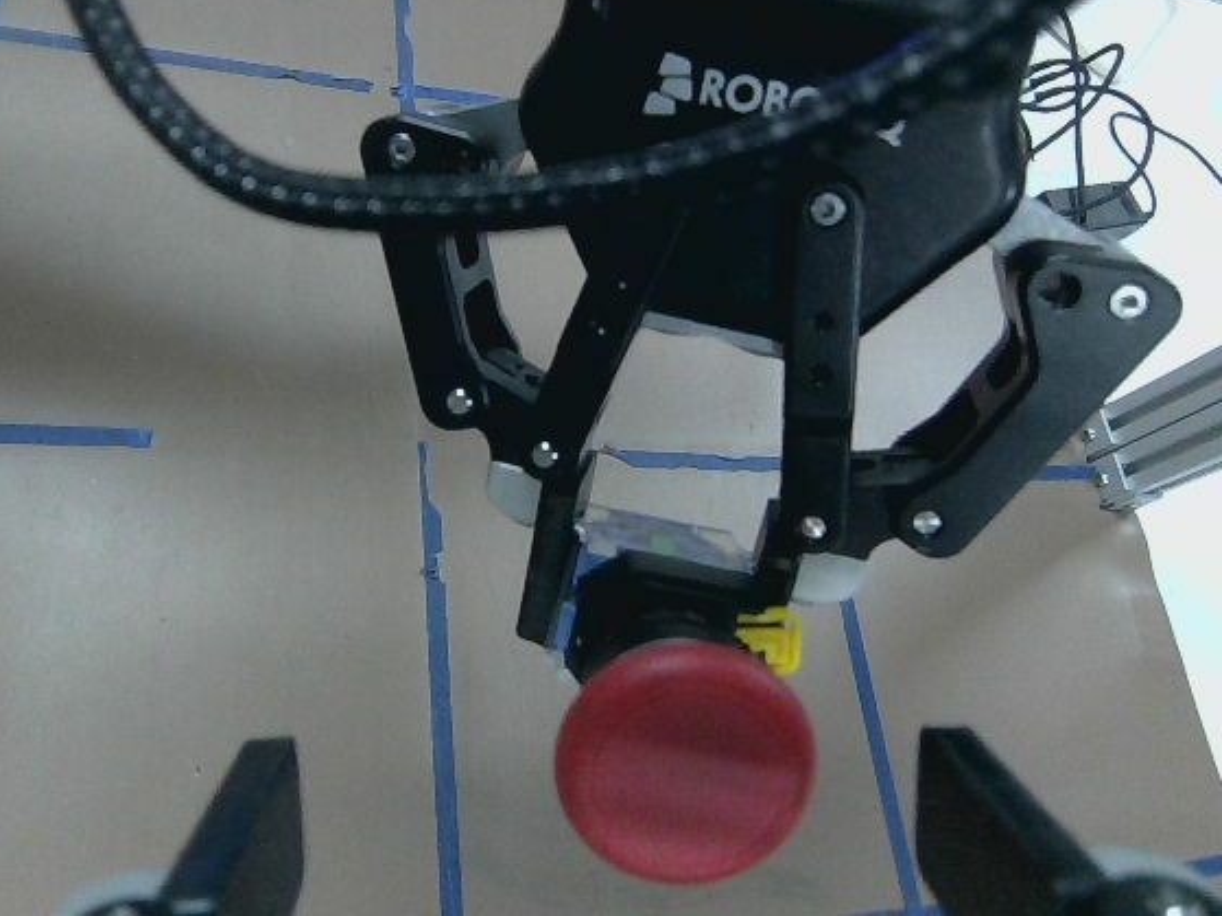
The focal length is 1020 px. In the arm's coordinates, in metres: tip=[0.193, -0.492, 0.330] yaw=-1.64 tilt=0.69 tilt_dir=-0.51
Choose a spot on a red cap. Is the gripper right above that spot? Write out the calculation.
Red cap: at (683, 753)
Spot straight below the gripper: (601, 757)
Gap right in the image ≈ 0.008 m
Gap up in the image ≈ 0.000 m
Image right, in the arm's axes = (cos(yaw), sin(yaw)) = (cos(-1.64), sin(-1.64)) = (-0.069, -0.998)
Image up, in the arm's axes = (-sin(yaw), cos(yaw)) = (0.998, -0.069)
Move = gap right · image right + gap up · image up = 0.008 · (-0.069, -0.998) + 0.000 · (0.998, -0.069) = (-0.001, -0.008) m
Target = tip + move = (0.193, -0.492) + (-0.001, -0.008) = (0.192, -0.500) m
Distance to move = √((-0.001)² + (-0.008)²) = 0.008 m
Lined up (within 0.02 m)? 0.008 < 0.02, so yes
